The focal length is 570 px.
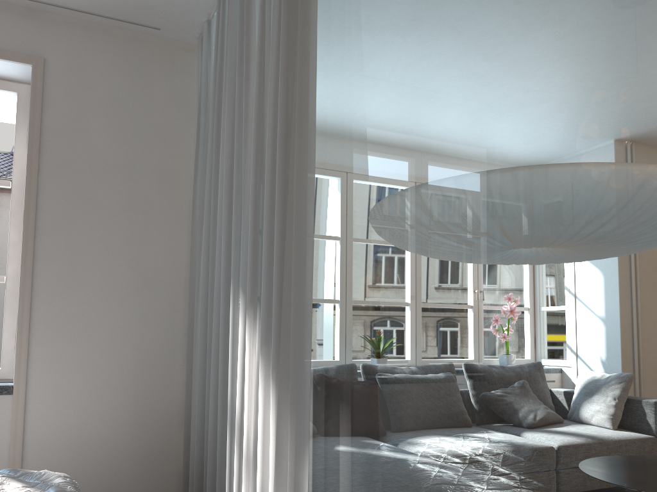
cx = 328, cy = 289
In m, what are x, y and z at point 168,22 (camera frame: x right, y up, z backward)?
(-0.88, 1.46, -3.12)

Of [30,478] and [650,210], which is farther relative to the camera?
[30,478]

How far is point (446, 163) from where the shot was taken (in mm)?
1202

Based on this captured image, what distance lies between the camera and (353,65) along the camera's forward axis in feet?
5.36

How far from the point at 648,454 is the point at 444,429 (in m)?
0.46

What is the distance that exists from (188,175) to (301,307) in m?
1.96

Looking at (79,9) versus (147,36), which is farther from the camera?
(147,36)

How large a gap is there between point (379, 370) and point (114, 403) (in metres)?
2.11

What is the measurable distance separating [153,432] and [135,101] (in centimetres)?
186

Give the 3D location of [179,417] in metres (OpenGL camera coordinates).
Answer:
(-0.84, -0.72, -3.19)

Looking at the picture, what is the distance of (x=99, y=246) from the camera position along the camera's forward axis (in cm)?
308

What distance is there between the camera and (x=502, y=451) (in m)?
1.01

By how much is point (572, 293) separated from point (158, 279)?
267 centimetres

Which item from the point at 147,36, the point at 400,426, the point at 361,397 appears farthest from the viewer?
the point at 147,36

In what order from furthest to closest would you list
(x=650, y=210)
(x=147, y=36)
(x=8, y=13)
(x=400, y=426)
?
(x=147, y=36), (x=8, y=13), (x=400, y=426), (x=650, y=210)

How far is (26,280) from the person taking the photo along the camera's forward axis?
2.91 meters

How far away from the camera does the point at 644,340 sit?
77 centimetres

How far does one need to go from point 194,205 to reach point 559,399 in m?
2.55

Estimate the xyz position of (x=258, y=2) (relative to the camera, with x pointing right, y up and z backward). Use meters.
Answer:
(-0.28, 1.15, -2.27)

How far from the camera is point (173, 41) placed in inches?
130

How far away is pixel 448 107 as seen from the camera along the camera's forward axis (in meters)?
1.20

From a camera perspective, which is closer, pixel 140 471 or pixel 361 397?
pixel 361 397

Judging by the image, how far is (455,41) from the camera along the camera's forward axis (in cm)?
119
